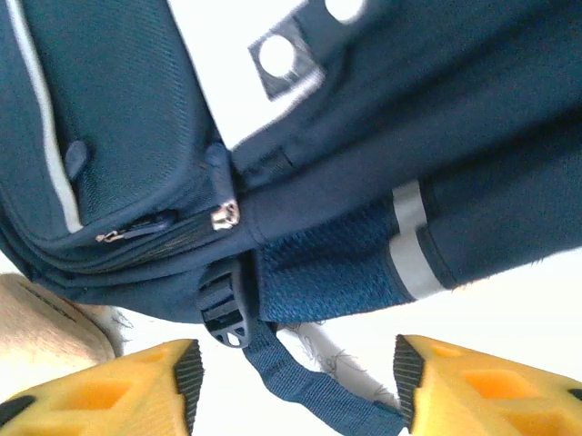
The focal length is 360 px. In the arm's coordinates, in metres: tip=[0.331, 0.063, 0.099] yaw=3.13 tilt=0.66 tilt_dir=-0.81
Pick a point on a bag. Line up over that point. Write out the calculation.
Bag: pixel (322, 159)
Spot straight below the gripper: (351, 315)
Error right in the image ~ -0.011 m
Error up in the image ~ 0.059 m
Image right, in the arm's axes = (cos(yaw), sin(yaw)) = (cos(3.13), sin(3.13)) = (-1.000, 0.012)
Image up, in the arm's axes = (-sin(yaw), cos(yaw)) = (-0.012, -1.000)
Move = error right * image right + error up * image up = -0.011 * (-1.000, 0.012) + 0.059 * (-0.012, -1.000) = (0.010, -0.059) m
New position = tip + move = (0.331, 0.063) + (0.010, -0.059) = (0.341, 0.004) m
Distance to move = sqrt(0.010**2 + (-0.059)**2) = 0.060 m
Lined up to begin with (within 0.02 m)? 0.060 >= 0.02, so no
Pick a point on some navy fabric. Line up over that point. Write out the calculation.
Navy fabric: pixel (346, 412)
Spot straight below the gripper: (351, 315)
Error right in the image ~ -0.014 m
Error up in the image ~ -0.054 m
Image right, in the arm's axes = (cos(yaw), sin(yaw)) = (cos(3.13), sin(3.13)) = (-1.000, 0.012)
Image up, in the arm's axes = (-sin(yaw), cos(yaw)) = (-0.012, -1.000)
Move = error right * image right + error up * image up = -0.014 * (-1.000, 0.012) + (-0.054) * (-0.012, -1.000) = (0.015, 0.054) m
New position = tip + move = (0.331, 0.063) + (0.015, 0.054) = (0.346, 0.117) m
Distance to move = sqrt(0.015**2 + 0.054**2) = 0.056 m
Lined up to begin with (within 0.02 m)? 0.056 >= 0.02, so no
